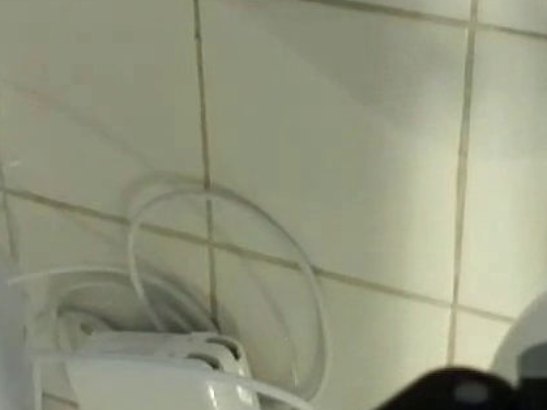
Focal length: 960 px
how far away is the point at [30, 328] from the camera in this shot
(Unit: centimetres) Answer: approx. 50.4 cm
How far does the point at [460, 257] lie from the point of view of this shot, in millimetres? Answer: approx. 357 mm
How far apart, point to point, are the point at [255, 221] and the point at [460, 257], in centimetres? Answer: approx. 9.1 cm
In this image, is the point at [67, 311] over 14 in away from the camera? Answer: yes
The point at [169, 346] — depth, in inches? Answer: approx. 16.7 in
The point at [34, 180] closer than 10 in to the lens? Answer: no
